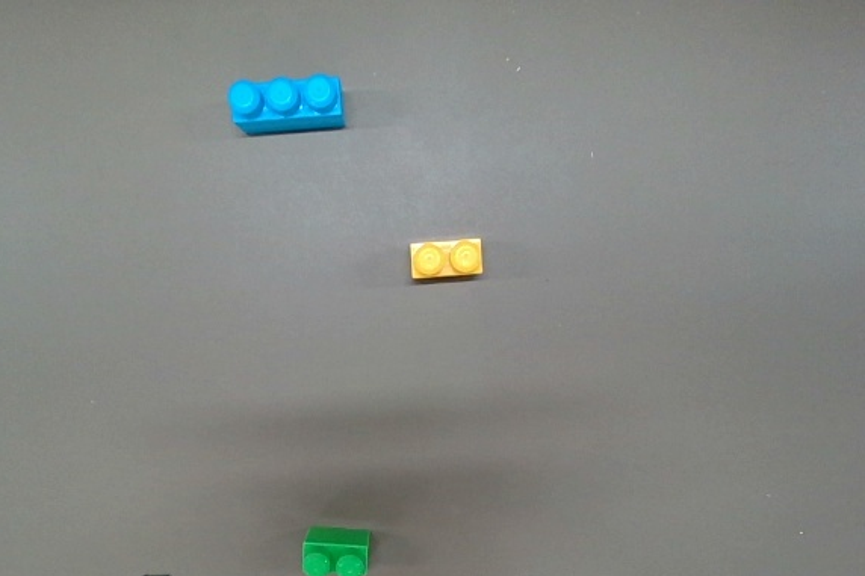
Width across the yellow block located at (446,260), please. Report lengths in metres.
0.034 metres
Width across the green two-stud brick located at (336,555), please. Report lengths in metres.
0.046 metres
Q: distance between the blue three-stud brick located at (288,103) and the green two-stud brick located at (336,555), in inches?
16.3 inches
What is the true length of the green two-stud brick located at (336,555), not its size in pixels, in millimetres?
66 millimetres
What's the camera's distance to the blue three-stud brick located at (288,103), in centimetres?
49.0 centimetres
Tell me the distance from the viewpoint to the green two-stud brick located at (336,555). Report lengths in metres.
0.570 metres
